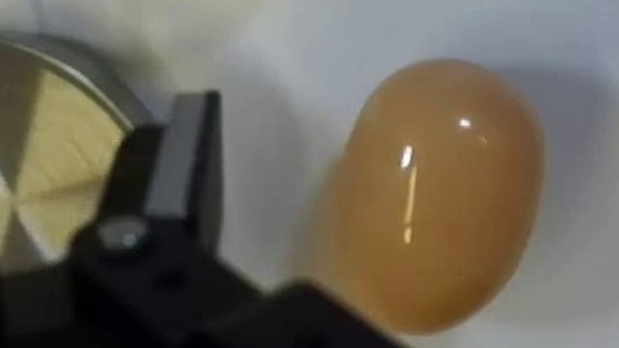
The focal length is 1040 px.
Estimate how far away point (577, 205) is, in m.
0.265
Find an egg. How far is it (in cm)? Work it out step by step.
Position in the image: (433, 190)
Edges: (342, 152), (526, 242)
Size in the image = √((526 - 342)² + (242 - 152)²) = 205 px
True size ≈ 4.6 cm
Distance from the camera = focal length · true size / size in the image = 1040 · 4.6 / 205 = 23.3 cm
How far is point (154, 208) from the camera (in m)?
0.124
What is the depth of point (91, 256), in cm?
11.2
